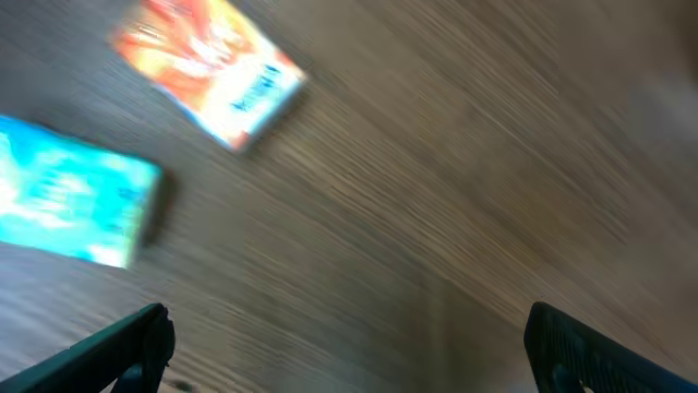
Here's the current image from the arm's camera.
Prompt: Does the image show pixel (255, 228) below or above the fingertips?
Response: above

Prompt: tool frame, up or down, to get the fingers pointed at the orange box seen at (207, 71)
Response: up

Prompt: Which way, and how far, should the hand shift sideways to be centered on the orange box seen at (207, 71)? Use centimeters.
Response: 6.5cm to the left

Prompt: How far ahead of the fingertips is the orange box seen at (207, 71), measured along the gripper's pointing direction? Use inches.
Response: 4.0in

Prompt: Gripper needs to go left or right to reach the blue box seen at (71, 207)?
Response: left

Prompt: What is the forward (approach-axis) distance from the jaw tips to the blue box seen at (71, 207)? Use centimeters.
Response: 6.4cm

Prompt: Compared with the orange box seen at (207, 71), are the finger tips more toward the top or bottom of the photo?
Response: bottom

